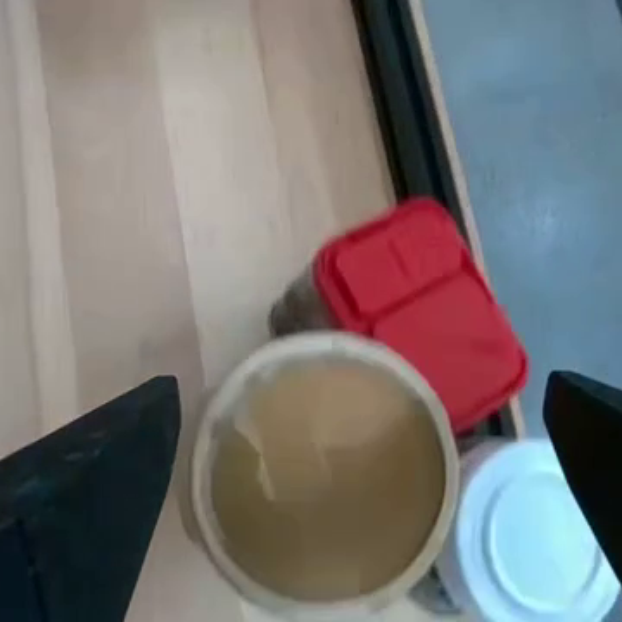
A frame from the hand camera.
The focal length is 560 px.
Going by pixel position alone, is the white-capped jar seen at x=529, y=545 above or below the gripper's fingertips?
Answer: below
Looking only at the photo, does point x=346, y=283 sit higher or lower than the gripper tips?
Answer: higher
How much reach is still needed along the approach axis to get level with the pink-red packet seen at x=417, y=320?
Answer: 5.4 cm
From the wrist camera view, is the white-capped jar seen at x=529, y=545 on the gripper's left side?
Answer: no
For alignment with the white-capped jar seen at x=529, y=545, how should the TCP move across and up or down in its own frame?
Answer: 4.1 cm right; 3.9 cm down
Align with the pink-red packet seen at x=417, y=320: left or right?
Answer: right
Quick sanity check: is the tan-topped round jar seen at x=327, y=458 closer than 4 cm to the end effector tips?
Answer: yes
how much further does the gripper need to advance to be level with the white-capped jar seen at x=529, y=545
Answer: 0.5 cm
